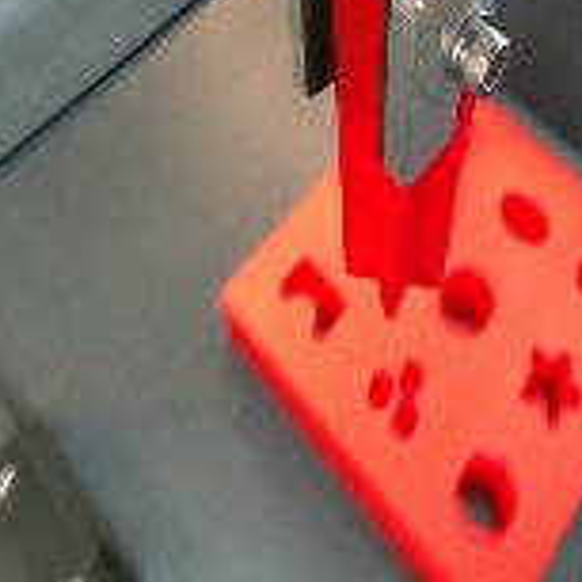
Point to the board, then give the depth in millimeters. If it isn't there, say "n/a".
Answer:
[477, 359], 374 mm
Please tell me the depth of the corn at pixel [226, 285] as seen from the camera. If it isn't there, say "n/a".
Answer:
n/a
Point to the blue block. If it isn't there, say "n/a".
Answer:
n/a
